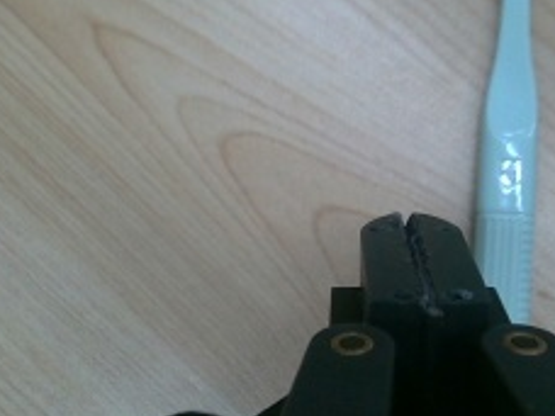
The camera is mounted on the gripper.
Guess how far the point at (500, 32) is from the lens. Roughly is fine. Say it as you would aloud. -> twelve centimetres
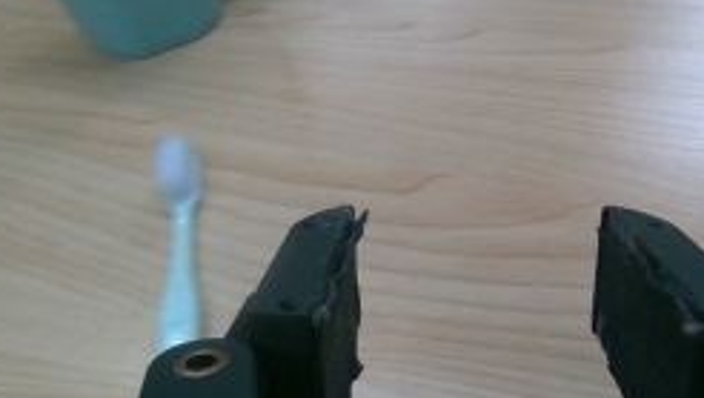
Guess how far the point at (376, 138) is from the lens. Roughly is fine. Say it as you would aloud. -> twenty-five centimetres
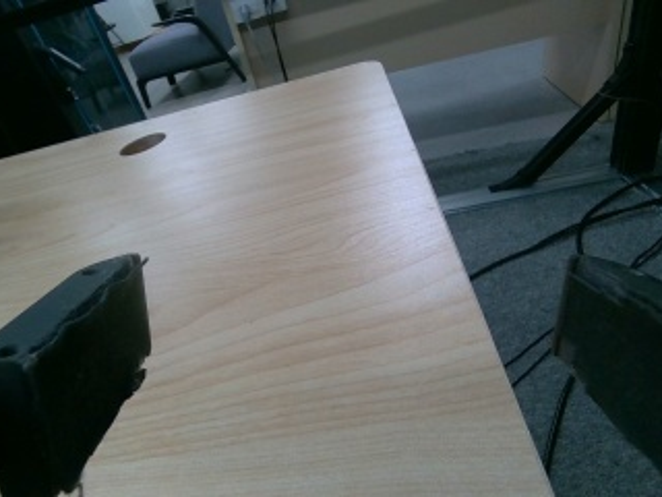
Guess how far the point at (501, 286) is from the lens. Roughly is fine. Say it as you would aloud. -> one hundred six centimetres
